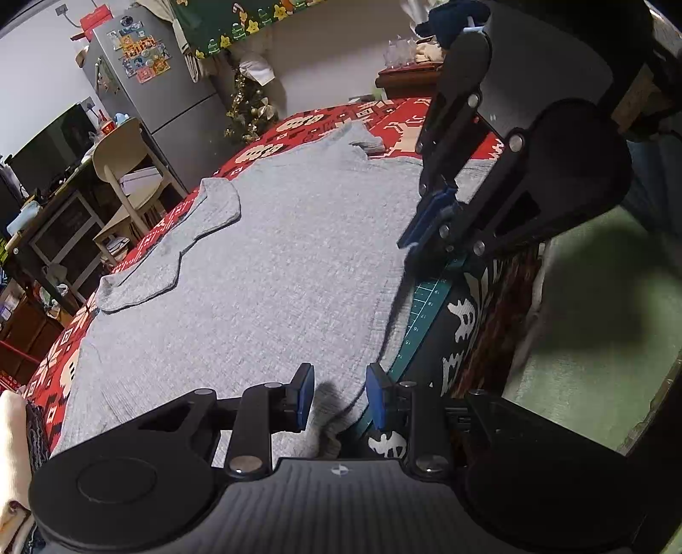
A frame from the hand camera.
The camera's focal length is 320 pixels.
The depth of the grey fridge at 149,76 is 116cm.
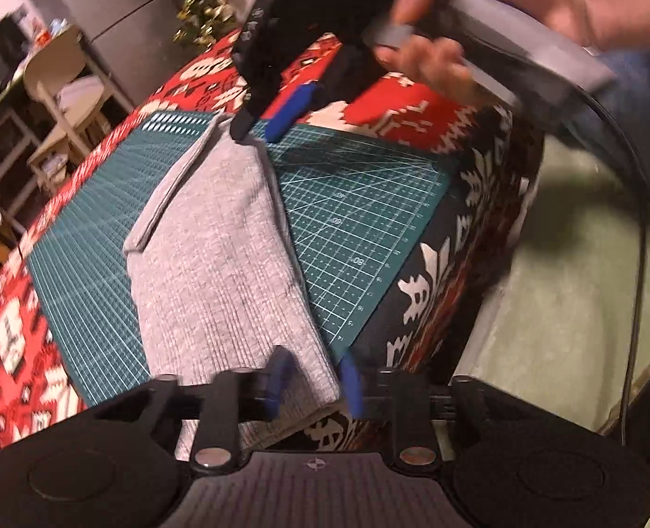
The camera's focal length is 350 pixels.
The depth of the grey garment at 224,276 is 18cm.
